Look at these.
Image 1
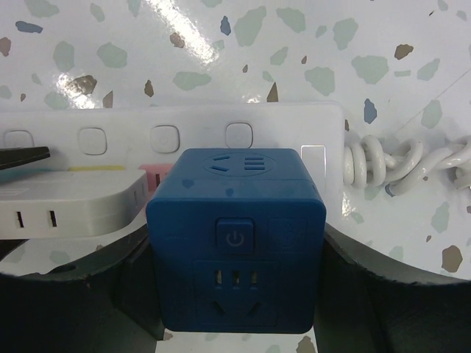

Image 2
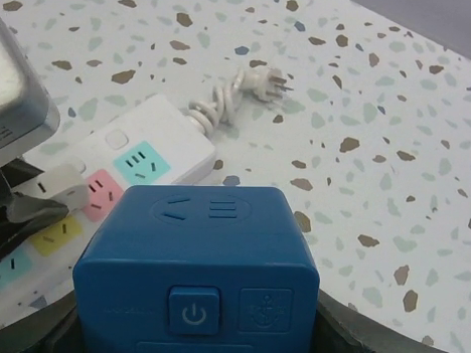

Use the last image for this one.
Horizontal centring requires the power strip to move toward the right.
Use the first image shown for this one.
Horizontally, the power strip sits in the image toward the left.
